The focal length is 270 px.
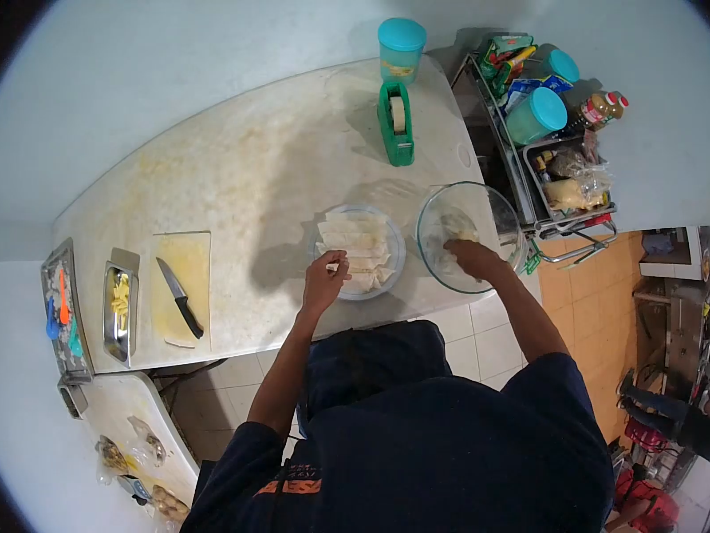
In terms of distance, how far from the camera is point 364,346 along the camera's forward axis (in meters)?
0.520

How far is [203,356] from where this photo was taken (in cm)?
67.8

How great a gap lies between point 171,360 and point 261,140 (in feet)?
2.358

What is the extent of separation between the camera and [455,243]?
0.581 meters

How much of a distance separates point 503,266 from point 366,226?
31.4 centimetres

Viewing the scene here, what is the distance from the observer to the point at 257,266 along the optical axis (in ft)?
2.251

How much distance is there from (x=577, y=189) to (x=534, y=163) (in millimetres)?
160

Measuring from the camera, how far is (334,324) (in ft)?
2.139

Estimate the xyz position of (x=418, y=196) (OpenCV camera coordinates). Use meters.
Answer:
(0.158, -0.176, 0.655)

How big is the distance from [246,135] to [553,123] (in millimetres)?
809

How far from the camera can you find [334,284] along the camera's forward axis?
51.7cm

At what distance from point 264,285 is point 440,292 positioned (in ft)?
1.477

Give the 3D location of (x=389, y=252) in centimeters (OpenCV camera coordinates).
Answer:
(8.2, -3.4, 64.7)

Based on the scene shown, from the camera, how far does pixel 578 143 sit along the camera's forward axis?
580mm

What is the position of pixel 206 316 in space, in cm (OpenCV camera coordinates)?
(-42.0, 13.5, 68.1)

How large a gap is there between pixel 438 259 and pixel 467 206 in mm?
159

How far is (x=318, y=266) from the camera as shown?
0.521 metres

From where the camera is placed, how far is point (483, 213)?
0.639 m
